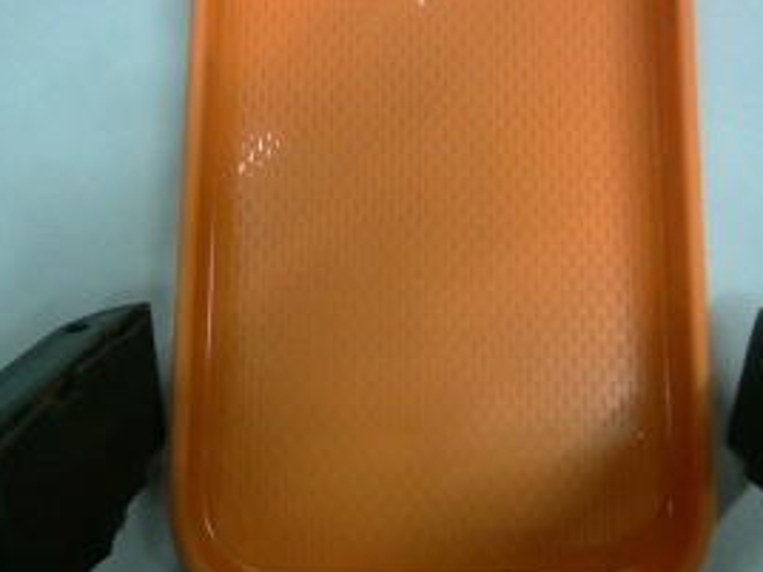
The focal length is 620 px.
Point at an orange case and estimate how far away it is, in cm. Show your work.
Pixel: (442, 379)
Endpoints: (180, 293), (701, 293)
Size in pixels = 701 - 180 = 521 px
Physical size: about 7.9 cm
Distance from the camera = focal length * physical size / size in pixels = 620 * 7.9 / 521 = 9.4 cm
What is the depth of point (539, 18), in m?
0.102
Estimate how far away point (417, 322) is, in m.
0.096
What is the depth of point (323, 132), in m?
0.100
